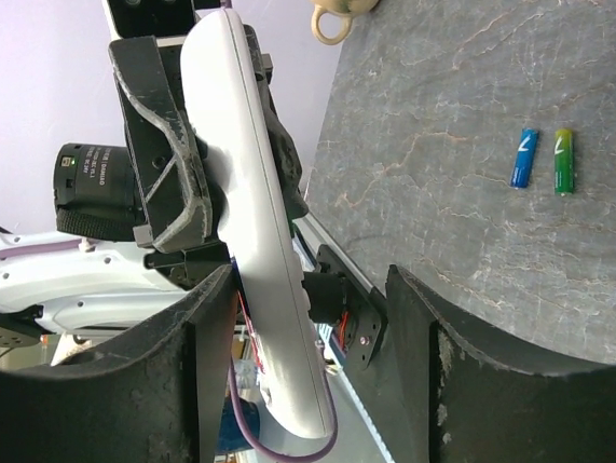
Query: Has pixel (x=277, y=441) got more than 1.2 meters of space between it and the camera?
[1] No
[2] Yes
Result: [1] No
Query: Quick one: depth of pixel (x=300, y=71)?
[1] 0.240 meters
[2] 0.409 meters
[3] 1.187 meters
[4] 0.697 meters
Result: [4] 0.697 meters
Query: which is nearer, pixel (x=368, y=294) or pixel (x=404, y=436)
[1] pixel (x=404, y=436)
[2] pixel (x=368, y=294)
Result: [1] pixel (x=404, y=436)
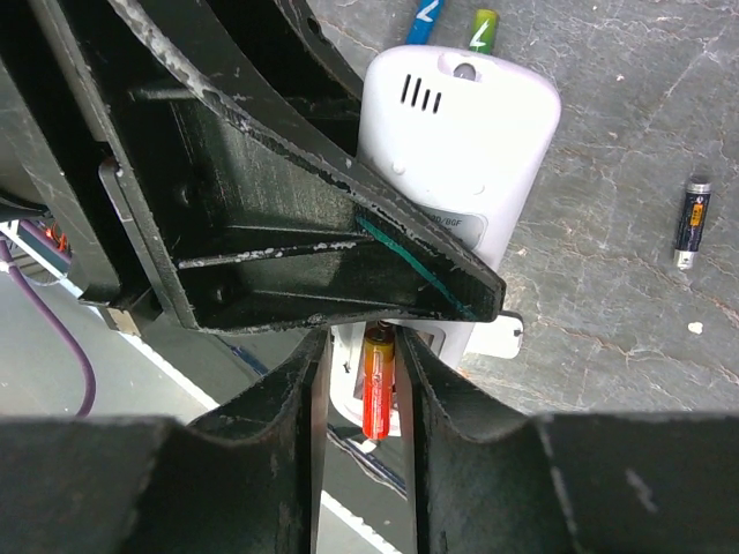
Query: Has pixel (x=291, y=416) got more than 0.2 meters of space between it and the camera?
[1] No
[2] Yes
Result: [1] No
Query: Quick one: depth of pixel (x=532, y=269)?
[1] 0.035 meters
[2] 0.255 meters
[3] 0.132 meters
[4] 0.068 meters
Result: [2] 0.255 meters
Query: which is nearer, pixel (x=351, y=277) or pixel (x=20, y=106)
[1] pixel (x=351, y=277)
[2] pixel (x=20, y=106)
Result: [2] pixel (x=20, y=106)
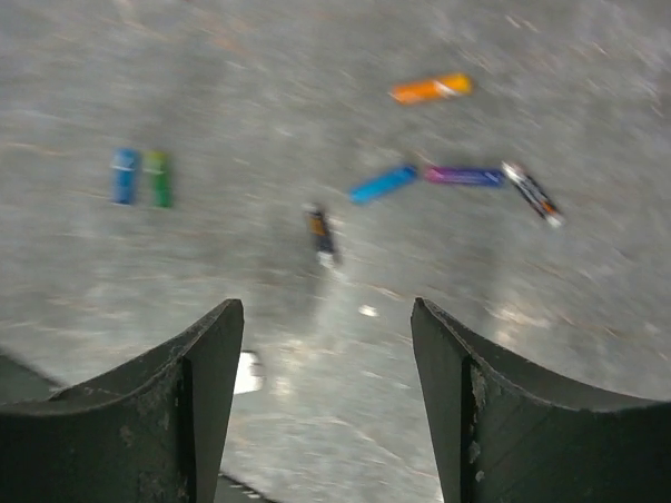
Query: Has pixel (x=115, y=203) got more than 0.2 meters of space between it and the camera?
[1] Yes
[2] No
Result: [1] Yes
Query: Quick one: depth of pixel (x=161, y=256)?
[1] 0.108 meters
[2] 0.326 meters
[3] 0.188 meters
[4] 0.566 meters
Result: [2] 0.326 meters
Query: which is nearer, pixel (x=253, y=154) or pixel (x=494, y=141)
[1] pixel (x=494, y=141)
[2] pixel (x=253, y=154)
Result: [1] pixel (x=494, y=141)
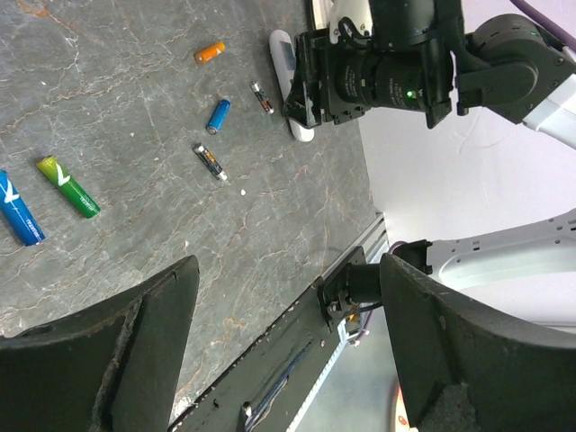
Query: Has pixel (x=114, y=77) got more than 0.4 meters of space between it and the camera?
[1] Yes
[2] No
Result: [2] No
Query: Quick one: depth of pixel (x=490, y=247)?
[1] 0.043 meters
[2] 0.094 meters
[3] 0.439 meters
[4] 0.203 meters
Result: [3] 0.439 meters
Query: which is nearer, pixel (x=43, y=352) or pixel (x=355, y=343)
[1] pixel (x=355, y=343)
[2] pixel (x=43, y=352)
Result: [2] pixel (x=43, y=352)
